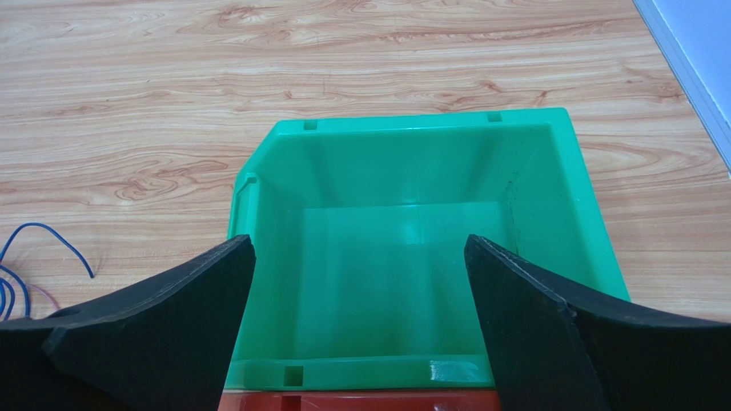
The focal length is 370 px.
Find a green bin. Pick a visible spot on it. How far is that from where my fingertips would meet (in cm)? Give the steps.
Where the fingertips would meet: at (359, 246), depth ≈ 14.9 cm
Green bin: at (366, 193), depth ≈ 22.8 cm
Forward = object depth - fingertip depth = 22.8 - 14.9 = 7.9 cm
Right of the fingertips ≈ 0.4 cm
Down from the fingertips ≈ -2.4 cm
Distance = √(forward² + right² + down²) = √(7.9² + 0.4² + (-2.4)²) = 8.3 cm
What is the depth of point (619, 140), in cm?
25.8
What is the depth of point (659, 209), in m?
0.23
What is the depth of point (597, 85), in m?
0.28
